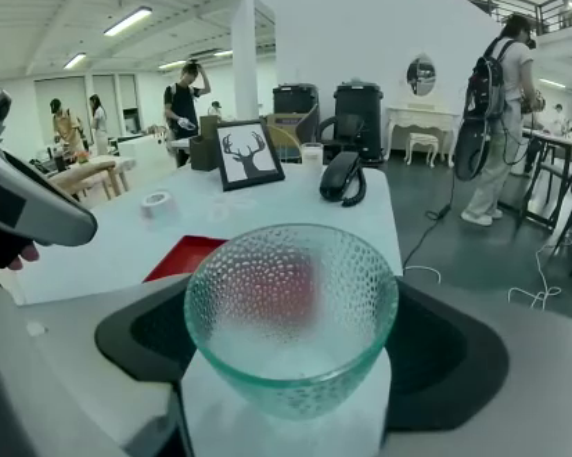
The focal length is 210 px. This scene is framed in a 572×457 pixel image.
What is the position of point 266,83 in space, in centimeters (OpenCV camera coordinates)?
(-43.3, -289.1, 357.3)

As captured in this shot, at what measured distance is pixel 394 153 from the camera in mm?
2566

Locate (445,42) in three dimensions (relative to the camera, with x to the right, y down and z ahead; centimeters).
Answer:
(214.2, -233.9, 161.6)

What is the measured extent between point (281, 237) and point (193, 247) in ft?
0.78

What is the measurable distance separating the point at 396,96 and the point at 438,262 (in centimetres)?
237.2

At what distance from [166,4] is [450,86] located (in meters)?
4.42

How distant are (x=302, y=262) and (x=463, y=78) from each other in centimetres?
350.4

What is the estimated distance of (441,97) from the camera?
2.04 meters

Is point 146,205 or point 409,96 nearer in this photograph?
point 146,205

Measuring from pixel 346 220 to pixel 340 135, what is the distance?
6.916 feet

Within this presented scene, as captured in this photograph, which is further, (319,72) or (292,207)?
(319,72)

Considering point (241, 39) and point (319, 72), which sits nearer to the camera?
point (241, 39)

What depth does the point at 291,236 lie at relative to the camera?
0.10m

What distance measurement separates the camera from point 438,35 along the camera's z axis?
5.236 feet

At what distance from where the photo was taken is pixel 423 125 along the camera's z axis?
7.032ft

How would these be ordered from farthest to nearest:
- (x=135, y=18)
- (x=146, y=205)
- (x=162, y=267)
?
(x=135, y=18) → (x=146, y=205) → (x=162, y=267)

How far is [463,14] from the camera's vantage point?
1.28 meters

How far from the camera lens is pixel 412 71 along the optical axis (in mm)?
1996

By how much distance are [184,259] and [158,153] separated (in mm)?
4282

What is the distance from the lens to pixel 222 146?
483 millimetres

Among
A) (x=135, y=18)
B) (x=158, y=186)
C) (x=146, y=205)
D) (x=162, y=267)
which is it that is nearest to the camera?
(x=162, y=267)

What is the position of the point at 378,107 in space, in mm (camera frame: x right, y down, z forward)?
(1049, -1319, 1944)

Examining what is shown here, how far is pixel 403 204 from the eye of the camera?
1631 millimetres
